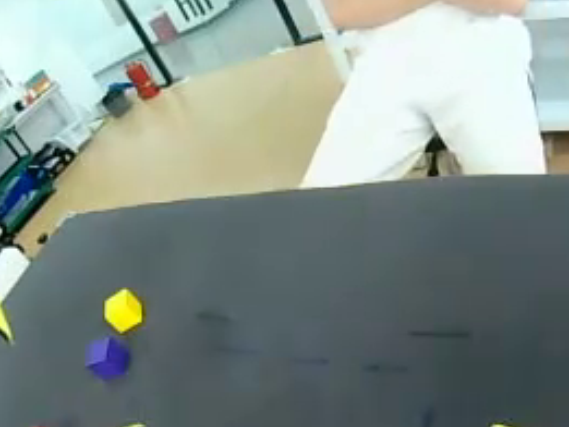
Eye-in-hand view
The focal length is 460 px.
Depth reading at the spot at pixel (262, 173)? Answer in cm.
231 cm

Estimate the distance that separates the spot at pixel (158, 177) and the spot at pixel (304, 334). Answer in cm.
269 cm

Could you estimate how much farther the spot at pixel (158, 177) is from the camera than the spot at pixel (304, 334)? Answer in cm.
253 cm

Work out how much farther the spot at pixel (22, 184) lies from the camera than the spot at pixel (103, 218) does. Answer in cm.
316 cm

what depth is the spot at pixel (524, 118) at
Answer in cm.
78 cm

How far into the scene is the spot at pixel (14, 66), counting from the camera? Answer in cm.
427 cm

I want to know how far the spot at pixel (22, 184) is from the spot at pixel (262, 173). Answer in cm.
288 cm

